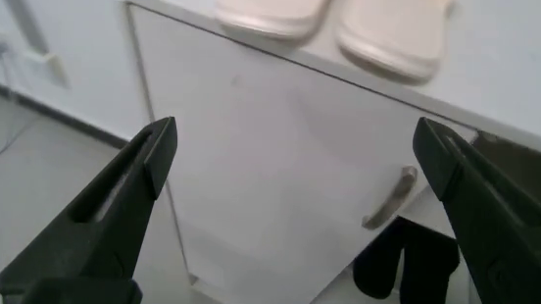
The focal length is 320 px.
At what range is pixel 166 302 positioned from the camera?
0.751 meters

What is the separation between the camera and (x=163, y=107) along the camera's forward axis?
0.322m

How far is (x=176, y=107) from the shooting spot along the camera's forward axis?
0.315 m

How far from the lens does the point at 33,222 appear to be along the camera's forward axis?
0.826 meters

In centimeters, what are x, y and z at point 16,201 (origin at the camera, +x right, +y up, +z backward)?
(-67.0, -13.0, -85.3)

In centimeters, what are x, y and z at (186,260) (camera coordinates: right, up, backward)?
(-17.0, -22.0, -66.0)

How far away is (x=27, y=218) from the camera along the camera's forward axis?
83.1 centimetres

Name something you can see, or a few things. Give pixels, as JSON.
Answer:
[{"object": "slim metal handle", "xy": [393, 198]}]

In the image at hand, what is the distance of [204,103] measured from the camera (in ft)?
0.967

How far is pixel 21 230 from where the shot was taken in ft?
2.650

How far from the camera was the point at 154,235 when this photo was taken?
32.58 inches
